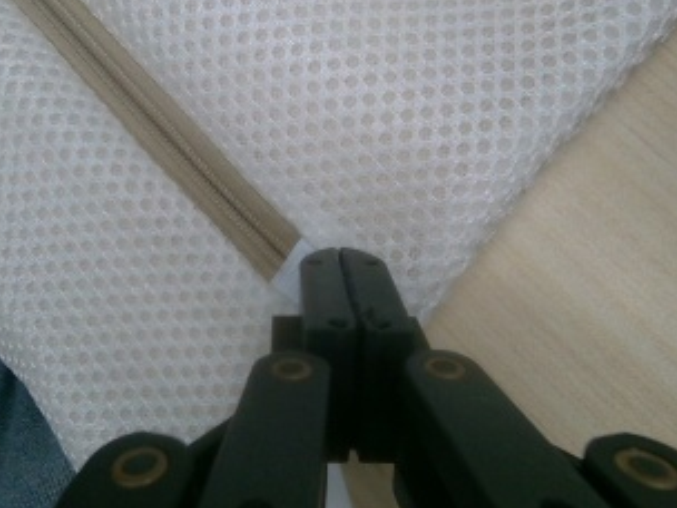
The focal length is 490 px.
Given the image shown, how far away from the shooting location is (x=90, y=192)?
3.74 inches

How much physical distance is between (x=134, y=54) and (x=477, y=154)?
74 mm

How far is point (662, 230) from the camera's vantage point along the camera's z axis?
0.108m

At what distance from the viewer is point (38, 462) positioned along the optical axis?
14.8 cm

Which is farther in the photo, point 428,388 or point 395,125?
point 395,125

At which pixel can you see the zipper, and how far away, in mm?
(157,125), 98 mm

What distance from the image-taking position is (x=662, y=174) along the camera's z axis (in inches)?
4.24

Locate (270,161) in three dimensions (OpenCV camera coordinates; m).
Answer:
(-0.014, -0.018, 0.096)

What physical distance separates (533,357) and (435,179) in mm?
47

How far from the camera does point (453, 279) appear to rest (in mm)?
93

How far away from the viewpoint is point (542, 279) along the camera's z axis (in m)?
0.109

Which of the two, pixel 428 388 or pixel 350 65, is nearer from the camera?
pixel 428 388

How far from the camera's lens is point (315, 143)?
94 mm

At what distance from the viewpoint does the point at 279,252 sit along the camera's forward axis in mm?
96

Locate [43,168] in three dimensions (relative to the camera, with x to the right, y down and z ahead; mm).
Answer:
(-62, -18, 96)

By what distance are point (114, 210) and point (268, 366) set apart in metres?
0.051

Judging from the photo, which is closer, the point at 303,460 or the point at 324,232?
the point at 303,460
